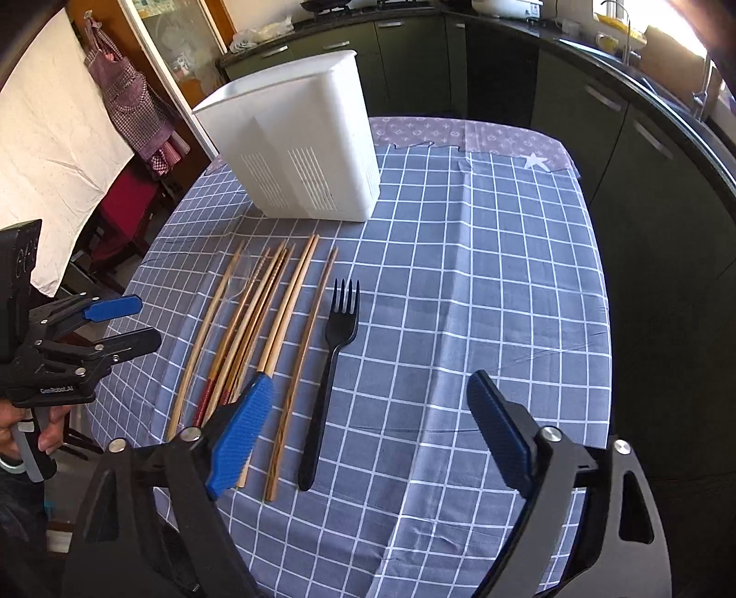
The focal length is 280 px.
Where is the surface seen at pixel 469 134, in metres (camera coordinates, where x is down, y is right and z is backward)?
(-0.231, 0.143, -0.318)

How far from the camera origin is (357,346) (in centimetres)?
21.9

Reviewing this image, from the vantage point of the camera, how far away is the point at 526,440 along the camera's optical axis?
0.064 m

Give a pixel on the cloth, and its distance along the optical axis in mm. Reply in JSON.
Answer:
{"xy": [483, 276], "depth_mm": 223}

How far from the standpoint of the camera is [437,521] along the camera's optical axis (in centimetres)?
14.7

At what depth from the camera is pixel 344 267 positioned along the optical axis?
25.4 centimetres

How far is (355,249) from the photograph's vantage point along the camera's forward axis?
0.858 feet

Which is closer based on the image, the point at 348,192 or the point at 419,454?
the point at 419,454

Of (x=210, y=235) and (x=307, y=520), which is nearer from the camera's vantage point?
(x=307, y=520)

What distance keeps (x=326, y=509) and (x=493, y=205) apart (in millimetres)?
309

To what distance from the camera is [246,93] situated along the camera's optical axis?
15.0 centimetres

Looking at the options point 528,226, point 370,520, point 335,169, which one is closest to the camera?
point 370,520

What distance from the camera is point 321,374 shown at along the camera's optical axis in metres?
0.214

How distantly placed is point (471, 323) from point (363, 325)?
0.280ft

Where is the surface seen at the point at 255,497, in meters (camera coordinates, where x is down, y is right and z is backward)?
(0.155, -0.088, -0.175)

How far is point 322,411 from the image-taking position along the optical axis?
197mm

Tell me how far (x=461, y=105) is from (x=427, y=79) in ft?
0.874

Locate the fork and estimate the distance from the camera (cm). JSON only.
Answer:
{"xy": [329, 377], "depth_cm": 20.6}

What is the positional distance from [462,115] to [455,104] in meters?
0.114
